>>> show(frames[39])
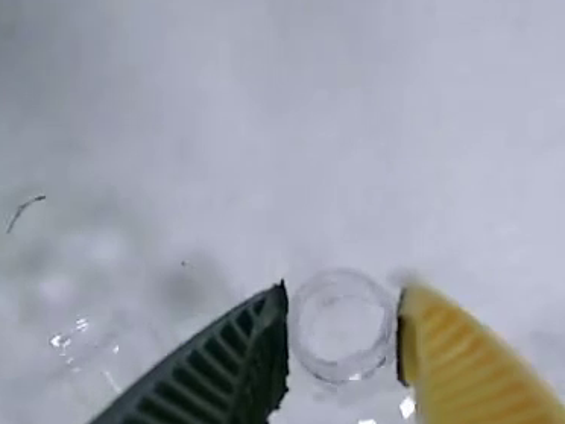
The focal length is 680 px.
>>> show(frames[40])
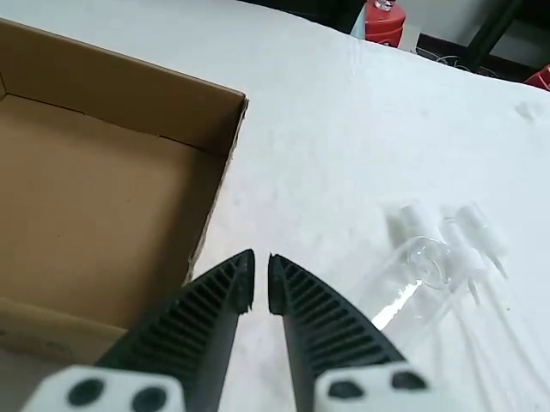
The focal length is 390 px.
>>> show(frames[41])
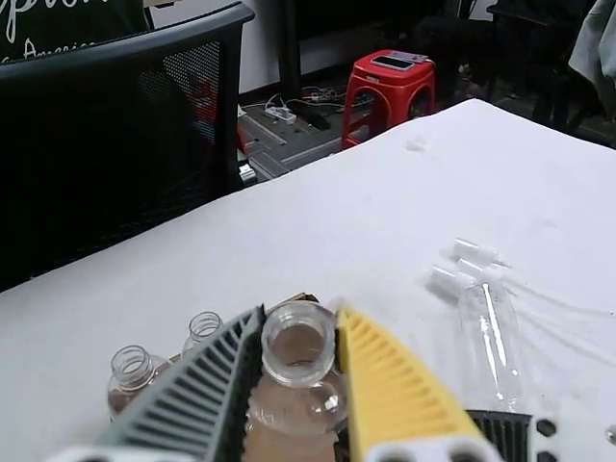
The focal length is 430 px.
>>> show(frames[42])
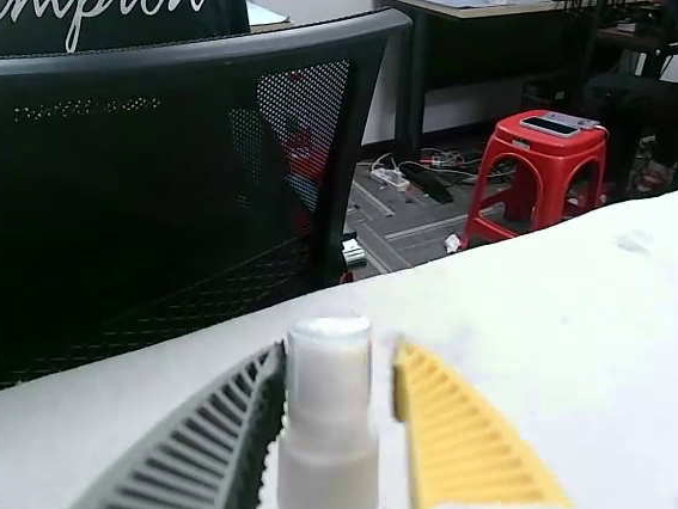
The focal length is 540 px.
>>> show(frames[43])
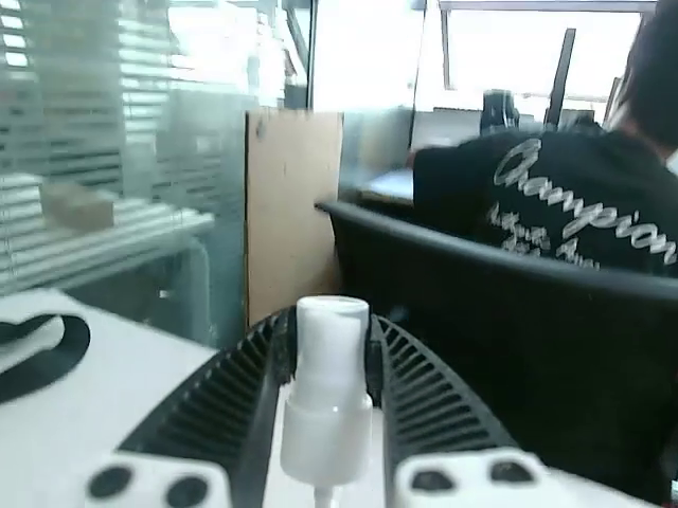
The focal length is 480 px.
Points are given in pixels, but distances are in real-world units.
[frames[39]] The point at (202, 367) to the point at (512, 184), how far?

roughly 5.4 inches

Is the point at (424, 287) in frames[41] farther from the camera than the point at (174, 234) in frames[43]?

nope

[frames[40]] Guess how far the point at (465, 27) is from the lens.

roughly 79.7 inches

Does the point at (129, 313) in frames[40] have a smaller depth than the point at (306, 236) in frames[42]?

yep

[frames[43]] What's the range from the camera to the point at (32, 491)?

roughly 15.3 inches

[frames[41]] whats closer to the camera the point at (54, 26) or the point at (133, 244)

the point at (133, 244)

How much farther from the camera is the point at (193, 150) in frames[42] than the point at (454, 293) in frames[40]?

7.9 inches

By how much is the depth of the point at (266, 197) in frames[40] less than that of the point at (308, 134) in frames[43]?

41.4 inches

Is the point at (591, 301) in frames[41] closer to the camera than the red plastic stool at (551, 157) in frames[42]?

yep

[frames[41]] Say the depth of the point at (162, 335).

roughly 15.0 inches

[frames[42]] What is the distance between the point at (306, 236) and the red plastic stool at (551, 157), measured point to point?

roughly 40.6 inches

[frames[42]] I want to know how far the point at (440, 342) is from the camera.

roughly 14.1 inches

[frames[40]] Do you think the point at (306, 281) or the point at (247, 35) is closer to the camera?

the point at (306, 281)

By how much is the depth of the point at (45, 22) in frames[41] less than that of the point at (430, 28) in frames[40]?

55.4 inches

